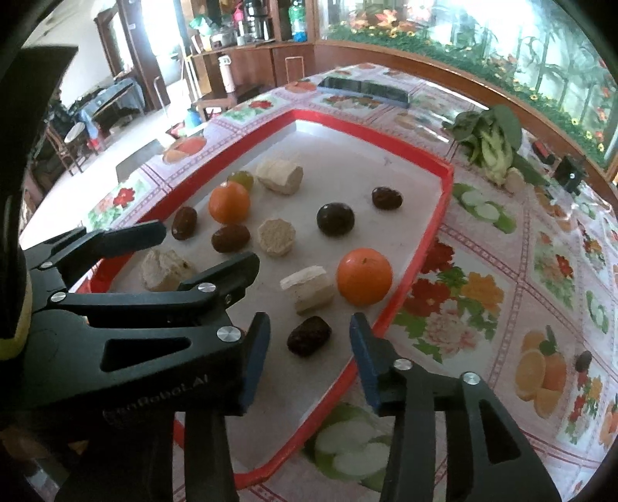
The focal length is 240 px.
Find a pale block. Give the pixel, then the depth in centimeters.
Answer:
(309, 289), 13.6 centimeters

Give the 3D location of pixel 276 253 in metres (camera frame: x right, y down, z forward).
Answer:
(-0.021, -0.003, 0.159)

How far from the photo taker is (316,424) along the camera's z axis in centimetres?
9.4

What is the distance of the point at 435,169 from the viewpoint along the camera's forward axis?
196 mm

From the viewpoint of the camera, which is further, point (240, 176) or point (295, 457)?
point (240, 176)

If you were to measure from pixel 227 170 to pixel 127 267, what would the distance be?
0.140 meters

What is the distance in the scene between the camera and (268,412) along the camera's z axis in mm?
120

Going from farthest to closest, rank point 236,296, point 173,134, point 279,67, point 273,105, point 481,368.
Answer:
point 173,134 → point 279,67 → point 273,105 → point 481,368 → point 236,296

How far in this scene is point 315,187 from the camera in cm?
21.0

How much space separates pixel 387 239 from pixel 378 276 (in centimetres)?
5.4

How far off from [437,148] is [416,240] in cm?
16.7

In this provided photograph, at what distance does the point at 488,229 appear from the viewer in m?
0.180

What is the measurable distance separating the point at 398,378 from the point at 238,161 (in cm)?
24.0

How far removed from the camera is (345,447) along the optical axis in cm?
10.7

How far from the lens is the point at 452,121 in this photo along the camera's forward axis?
0.968 ft

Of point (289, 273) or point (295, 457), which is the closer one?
point (295, 457)

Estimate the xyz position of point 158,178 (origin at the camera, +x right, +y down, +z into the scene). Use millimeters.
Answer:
(-178, -95, 234)

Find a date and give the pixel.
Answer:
[309, 335]

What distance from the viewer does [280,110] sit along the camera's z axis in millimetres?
306
